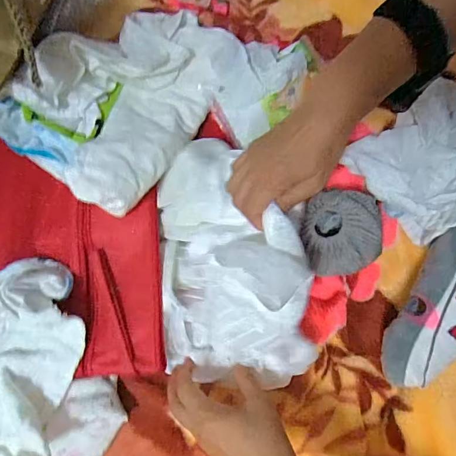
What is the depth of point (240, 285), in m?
0.314
